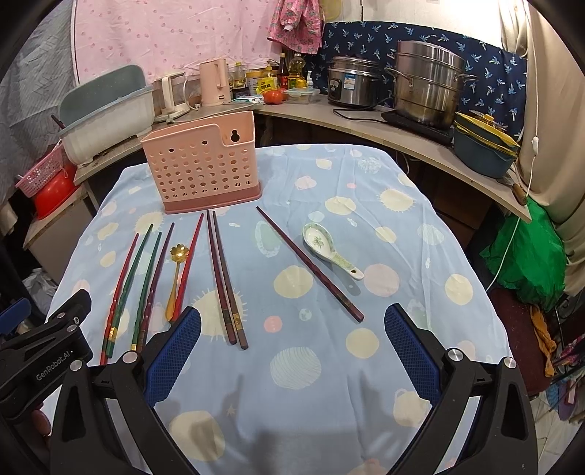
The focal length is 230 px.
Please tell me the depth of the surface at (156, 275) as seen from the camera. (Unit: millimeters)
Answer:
Approx. 269 millimeters
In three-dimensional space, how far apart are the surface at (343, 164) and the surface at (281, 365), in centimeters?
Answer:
Approx. 41.0 centimeters
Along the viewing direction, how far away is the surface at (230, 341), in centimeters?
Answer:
Approx. 20.9 centimeters
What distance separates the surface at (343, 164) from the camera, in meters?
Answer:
Approx. 0.460 meters
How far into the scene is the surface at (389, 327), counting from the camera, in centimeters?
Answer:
Approx. 10.5 centimeters
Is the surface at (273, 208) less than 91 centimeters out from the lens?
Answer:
Yes
